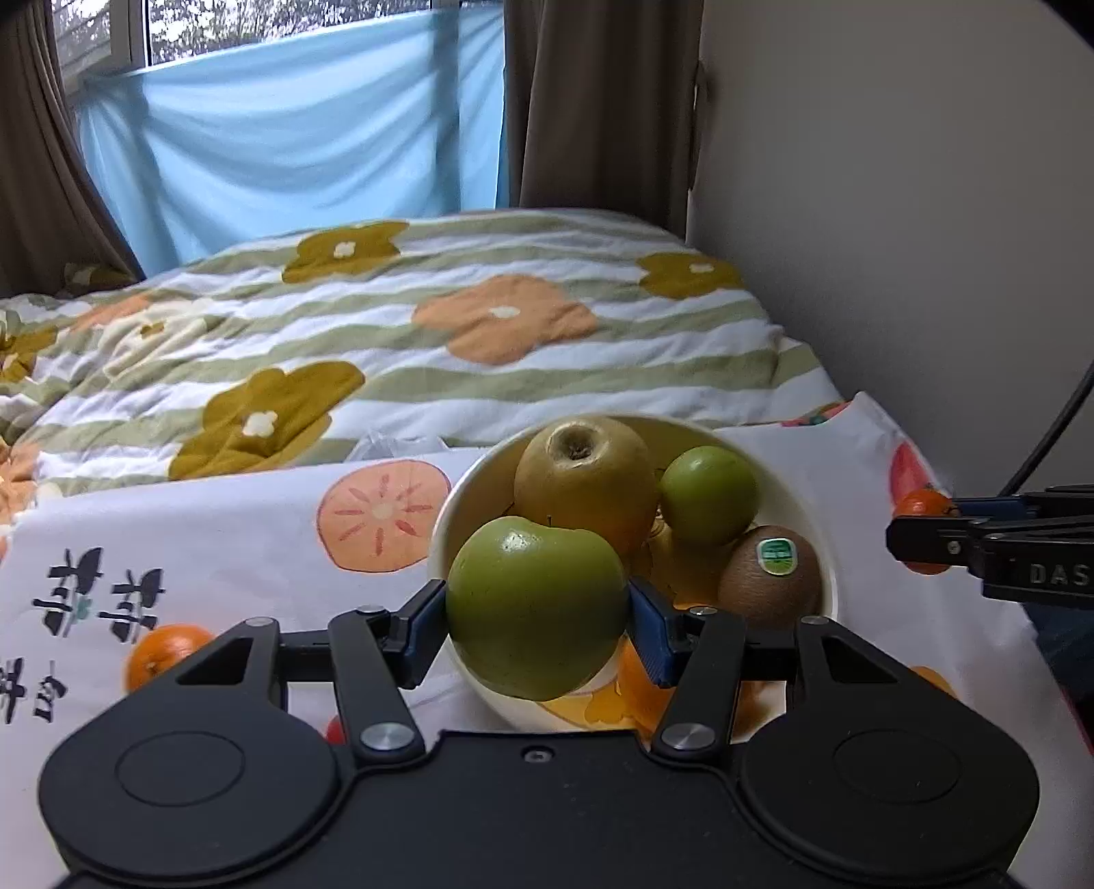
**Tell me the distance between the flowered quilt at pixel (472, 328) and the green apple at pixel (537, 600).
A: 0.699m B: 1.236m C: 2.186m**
A: 0.699m

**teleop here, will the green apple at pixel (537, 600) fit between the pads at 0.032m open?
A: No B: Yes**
A: No

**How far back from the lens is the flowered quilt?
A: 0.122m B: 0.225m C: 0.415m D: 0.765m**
D: 0.765m

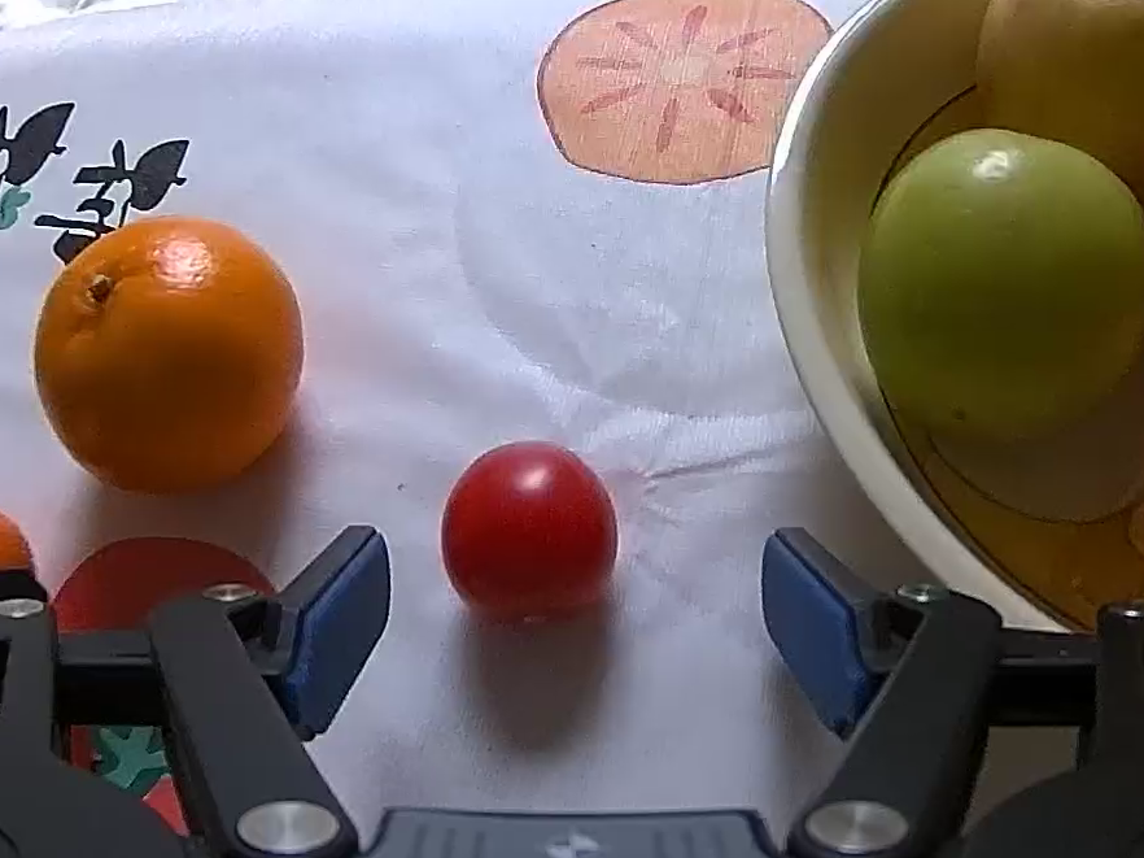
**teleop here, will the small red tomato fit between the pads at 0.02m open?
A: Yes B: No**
B: No

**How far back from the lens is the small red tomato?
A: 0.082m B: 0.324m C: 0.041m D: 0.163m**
D: 0.163m

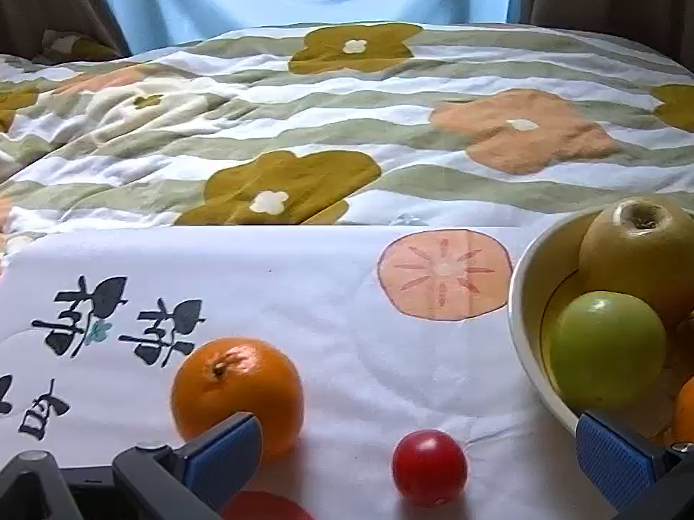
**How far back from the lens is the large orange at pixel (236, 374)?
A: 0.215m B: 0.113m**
A: 0.215m

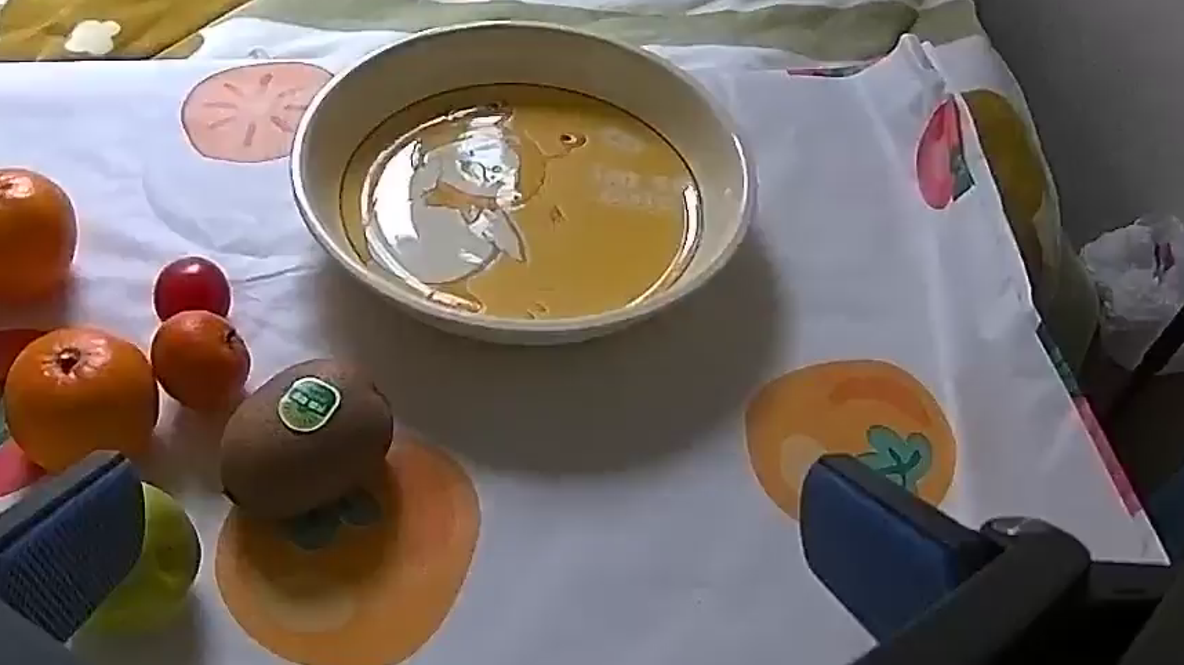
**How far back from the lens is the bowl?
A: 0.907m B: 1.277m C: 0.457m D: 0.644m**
C: 0.457m

